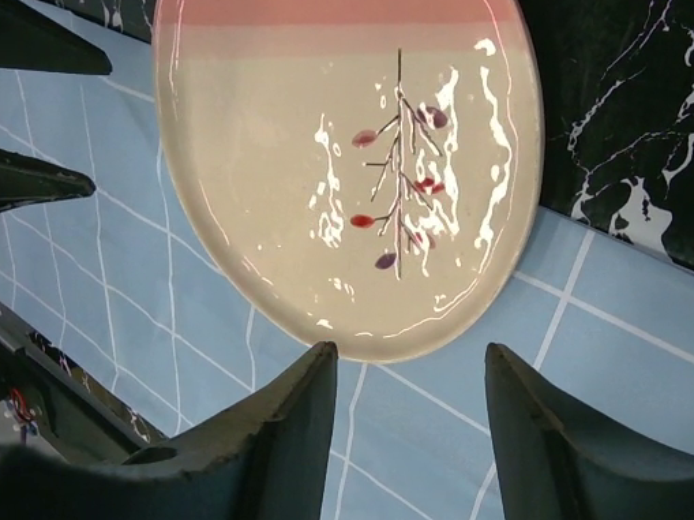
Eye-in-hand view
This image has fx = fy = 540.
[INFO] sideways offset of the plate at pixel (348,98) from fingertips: left: 2.5 cm
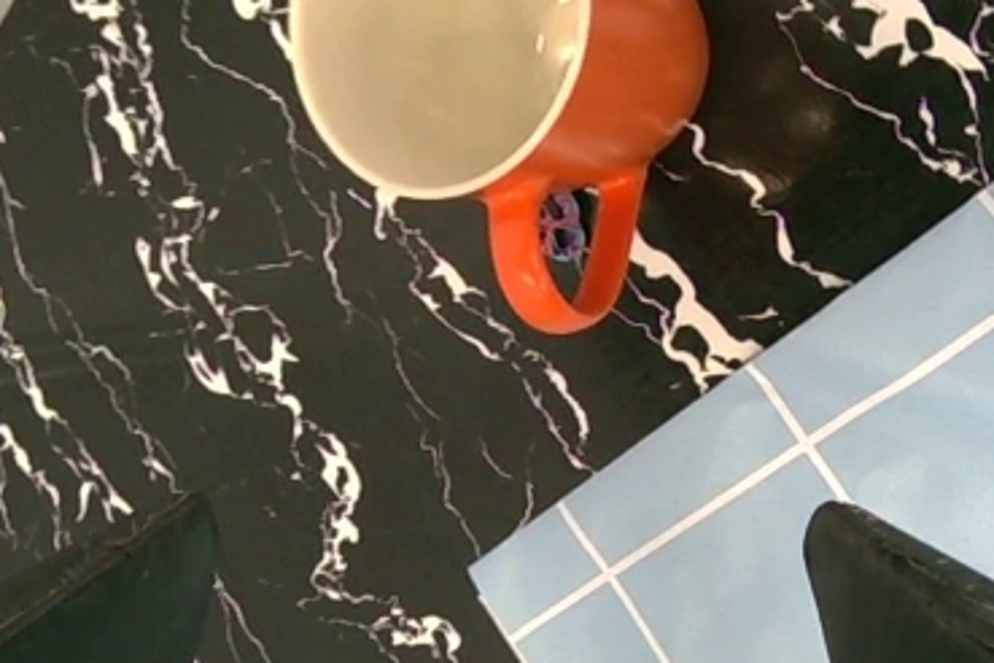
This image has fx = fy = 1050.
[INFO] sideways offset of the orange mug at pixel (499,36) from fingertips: left: 0.7 cm
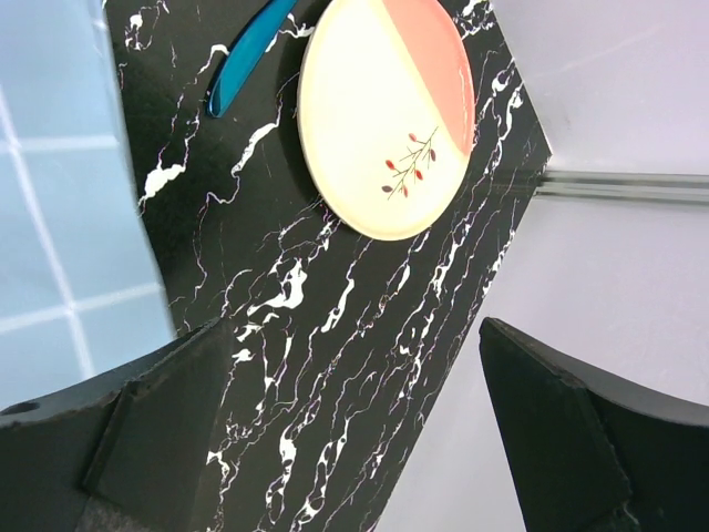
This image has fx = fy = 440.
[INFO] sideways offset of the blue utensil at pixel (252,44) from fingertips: left: 6.6 cm
